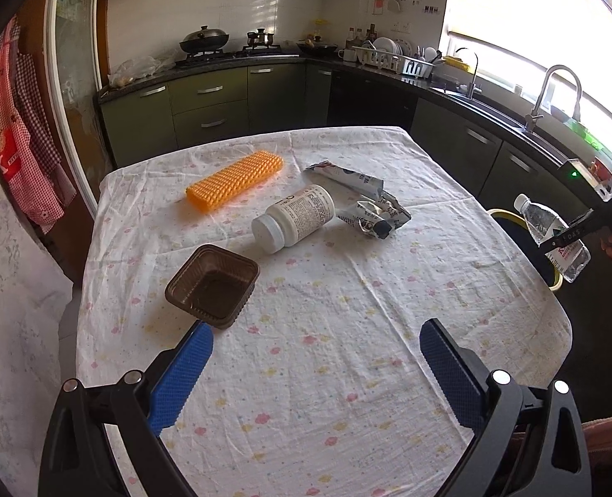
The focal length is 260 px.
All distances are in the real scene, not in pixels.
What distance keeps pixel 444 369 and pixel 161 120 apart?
156.8cm

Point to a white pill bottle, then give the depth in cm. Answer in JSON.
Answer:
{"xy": [295, 221], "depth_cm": 24.6}

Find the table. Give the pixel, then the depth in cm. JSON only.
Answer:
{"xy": [316, 395], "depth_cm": 17.2}

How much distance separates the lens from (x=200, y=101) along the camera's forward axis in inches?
47.00

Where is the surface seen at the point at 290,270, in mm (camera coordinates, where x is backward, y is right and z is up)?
(-253, -16, -21)

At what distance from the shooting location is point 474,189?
0.801 meters

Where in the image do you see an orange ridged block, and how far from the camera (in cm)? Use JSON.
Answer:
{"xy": [235, 181], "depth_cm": 31.4}

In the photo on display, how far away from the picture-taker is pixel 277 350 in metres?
0.196

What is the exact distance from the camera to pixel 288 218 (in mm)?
243

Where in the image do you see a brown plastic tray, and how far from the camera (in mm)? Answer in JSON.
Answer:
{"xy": [212, 287], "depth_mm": 232}

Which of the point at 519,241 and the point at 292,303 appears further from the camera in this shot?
the point at 519,241

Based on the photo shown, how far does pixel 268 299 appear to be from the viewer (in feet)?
0.751

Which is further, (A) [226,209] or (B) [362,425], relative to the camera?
(A) [226,209]

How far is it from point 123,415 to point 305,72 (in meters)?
1.779

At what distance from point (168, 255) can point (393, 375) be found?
0.839 feet

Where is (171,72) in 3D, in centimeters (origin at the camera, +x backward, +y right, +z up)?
(-103.1, -76.1, 98.5)

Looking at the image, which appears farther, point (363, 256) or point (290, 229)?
point (363, 256)

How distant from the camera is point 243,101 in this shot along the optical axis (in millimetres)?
1330

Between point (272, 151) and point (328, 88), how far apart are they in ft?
3.855

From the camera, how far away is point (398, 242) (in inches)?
11.40

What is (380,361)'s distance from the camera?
0.628 ft
